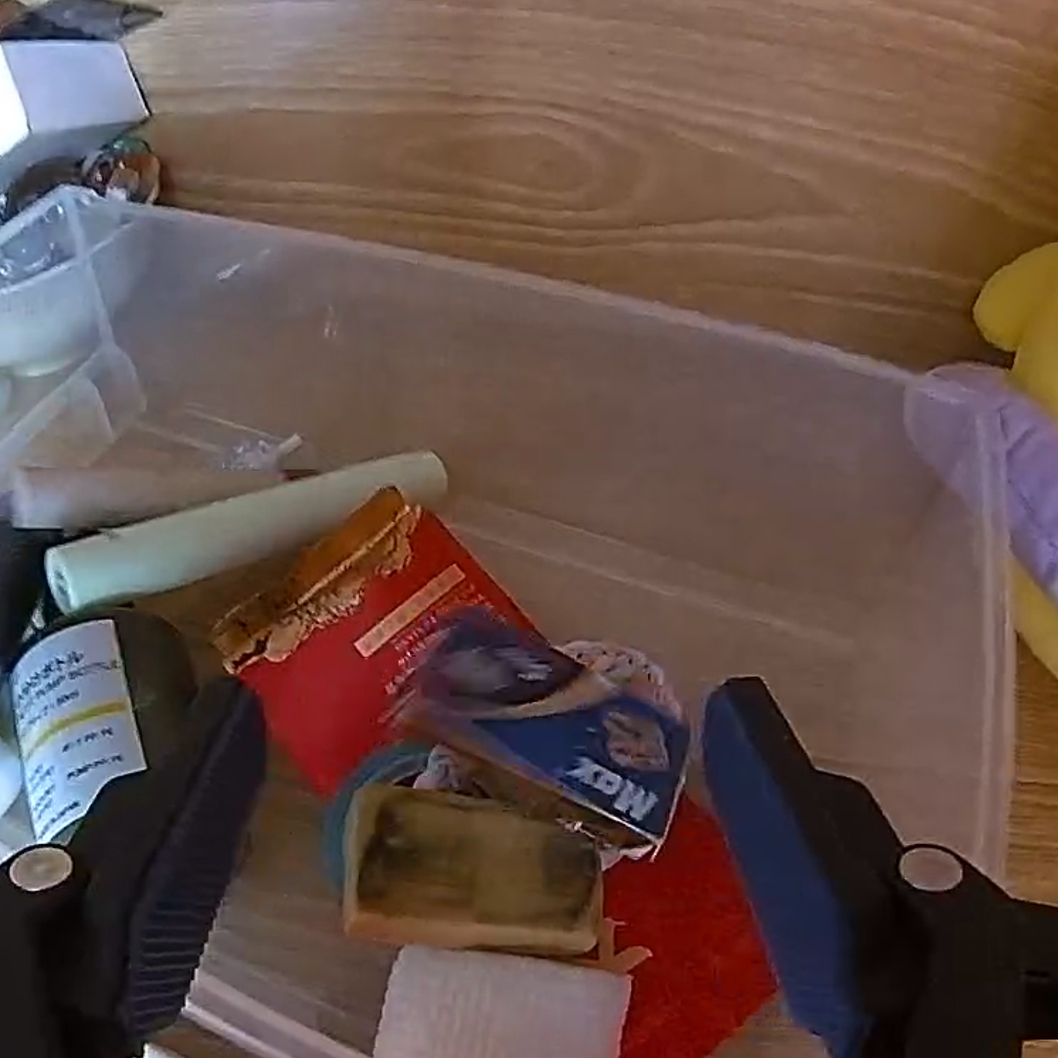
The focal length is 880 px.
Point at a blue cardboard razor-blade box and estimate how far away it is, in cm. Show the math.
Position in the image: (593, 758)
Opposite edges: (423, 662), (675, 808)
Size in the image = √((675 - 423)² + (808 - 662)²) = 291 px
Physical size ≈ 4.9 cm
Depth = focal length × physical size / size in the image = 880 × 4.9 / 291 = 14.8 cm
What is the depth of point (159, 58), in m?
0.280
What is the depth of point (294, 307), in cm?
22.6
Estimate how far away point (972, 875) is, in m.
0.070
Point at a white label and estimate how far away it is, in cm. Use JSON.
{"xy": [73, 694], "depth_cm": 14.9}
